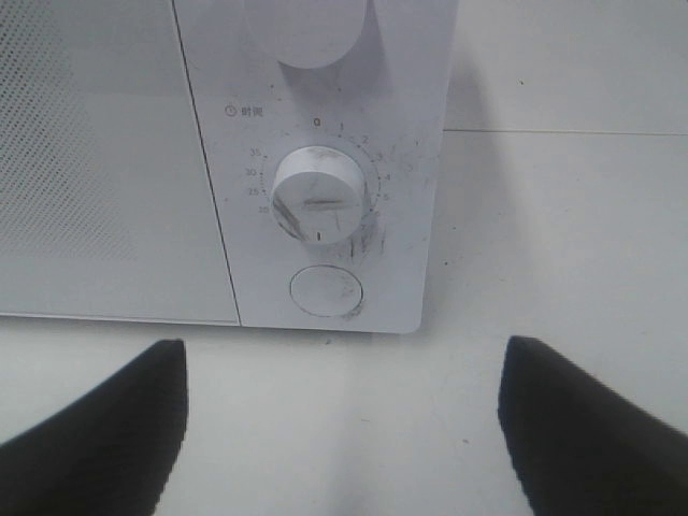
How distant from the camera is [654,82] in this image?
54.6 cm

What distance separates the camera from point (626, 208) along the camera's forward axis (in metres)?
0.389

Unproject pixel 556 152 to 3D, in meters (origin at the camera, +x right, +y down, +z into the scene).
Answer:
(0.176, -0.070, 0.448)

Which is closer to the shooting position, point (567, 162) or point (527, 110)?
point (567, 162)

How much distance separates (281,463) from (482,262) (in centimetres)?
17.6

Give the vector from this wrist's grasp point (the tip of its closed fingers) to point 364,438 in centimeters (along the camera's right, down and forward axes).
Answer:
(1.0, 6.2, 13.1)

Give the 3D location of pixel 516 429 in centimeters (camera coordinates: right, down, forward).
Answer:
(3.6, 4.0, 11.2)

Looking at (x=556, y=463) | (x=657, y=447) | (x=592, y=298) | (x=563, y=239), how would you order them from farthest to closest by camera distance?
1. (x=563, y=239)
2. (x=592, y=298)
3. (x=556, y=463)
4. (x=657, y=447)

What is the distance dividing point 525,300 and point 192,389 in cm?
19.3

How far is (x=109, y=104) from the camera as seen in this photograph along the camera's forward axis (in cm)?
20.6

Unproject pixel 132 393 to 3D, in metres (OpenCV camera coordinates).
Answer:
(-0.035, 0.026, 0.091)

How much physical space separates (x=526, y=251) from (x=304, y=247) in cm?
17.7

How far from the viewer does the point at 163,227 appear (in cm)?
24.3

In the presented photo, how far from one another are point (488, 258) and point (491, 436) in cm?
12.7

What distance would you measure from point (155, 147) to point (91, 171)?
0.109 feet

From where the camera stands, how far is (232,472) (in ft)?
0.789

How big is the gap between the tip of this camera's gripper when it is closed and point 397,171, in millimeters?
110

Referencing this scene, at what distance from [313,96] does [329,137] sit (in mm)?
17

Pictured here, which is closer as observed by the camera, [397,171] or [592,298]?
[397,171]

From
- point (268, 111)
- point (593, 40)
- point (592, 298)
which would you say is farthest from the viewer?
point (593, 40)

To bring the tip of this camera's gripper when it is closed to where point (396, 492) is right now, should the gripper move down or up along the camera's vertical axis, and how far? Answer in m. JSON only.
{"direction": "down", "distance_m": 0.078}

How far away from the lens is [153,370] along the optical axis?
9.9cm

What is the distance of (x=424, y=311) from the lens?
0.312 meters

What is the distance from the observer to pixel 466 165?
43.4 centimetres

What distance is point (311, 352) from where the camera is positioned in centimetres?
29.0

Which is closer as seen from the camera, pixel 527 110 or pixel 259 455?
pixel 259 455

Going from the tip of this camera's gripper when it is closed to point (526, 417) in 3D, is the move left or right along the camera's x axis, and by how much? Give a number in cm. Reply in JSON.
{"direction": "right", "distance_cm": 3.6}
